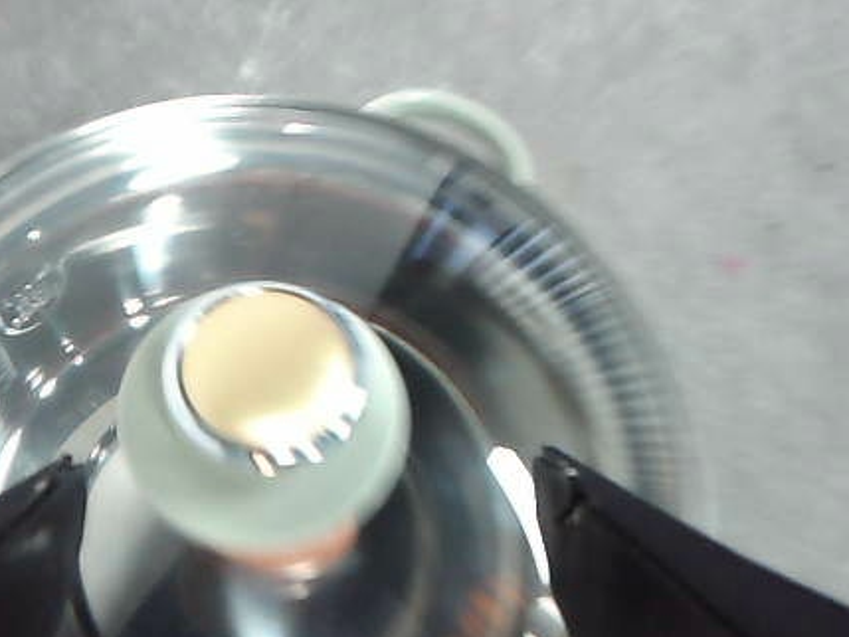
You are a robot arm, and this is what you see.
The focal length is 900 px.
the knob at pixel <266, 414> forward separation from the fingertips along the approach axis = 2.4 inches
TCP lateral offset to the knob at pixel <266, 414> = 0.4 inches left
